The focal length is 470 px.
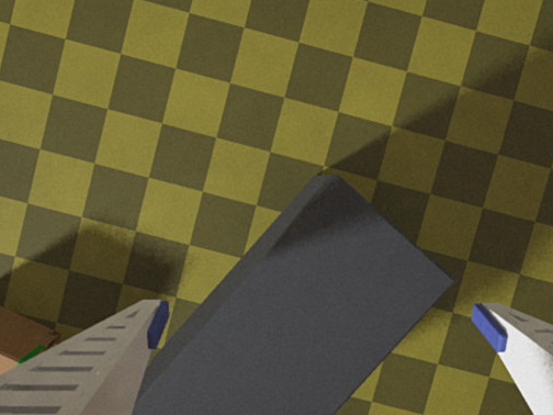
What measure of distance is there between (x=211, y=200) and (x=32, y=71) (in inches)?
3.42

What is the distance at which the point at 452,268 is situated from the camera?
0.192m

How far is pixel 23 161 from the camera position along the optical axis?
185 millimetres

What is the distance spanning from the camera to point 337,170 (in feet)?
0.618

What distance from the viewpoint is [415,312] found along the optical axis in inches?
4.99

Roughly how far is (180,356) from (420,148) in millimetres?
123

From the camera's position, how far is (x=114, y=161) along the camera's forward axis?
186mm

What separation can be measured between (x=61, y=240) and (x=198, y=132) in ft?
0.231

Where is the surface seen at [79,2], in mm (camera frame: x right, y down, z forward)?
(-77, -80, 182)

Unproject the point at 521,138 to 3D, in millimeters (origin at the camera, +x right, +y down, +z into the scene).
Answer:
(99, -28, 189)

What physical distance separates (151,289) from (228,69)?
0.094 metres

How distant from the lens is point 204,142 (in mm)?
186

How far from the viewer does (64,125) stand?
185 millimetres

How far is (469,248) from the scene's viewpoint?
0.628ft
